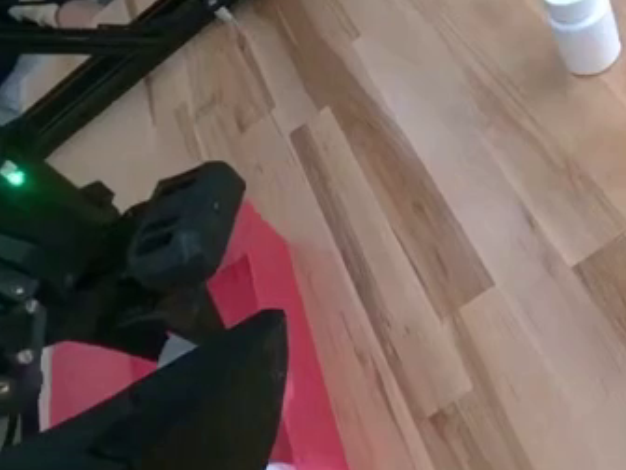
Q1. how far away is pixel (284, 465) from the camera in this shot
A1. 13.8 inches.

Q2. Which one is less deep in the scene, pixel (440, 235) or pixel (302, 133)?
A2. Pixel (440, 235).

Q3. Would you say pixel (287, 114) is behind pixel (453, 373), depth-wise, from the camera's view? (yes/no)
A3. Yes.

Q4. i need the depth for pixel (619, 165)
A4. 13.9 inches.

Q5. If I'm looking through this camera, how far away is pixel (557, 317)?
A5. 13.4 inches.

